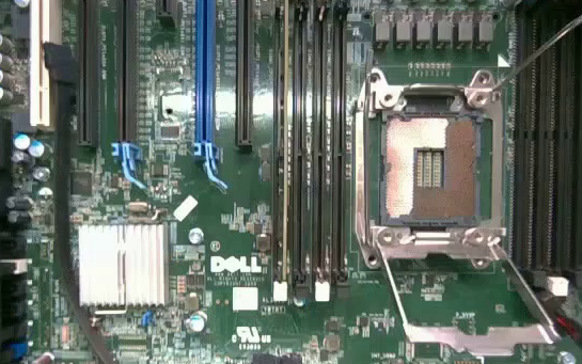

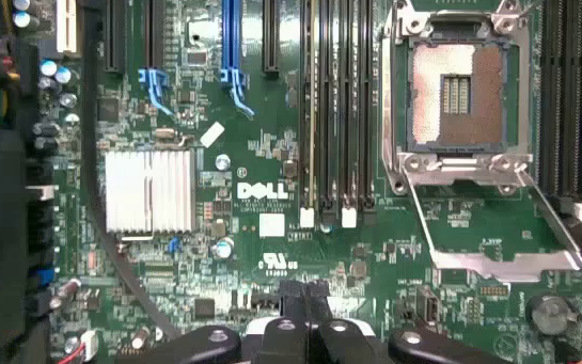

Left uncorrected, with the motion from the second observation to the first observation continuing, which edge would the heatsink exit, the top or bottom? bottom
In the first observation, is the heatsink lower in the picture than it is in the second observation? yes
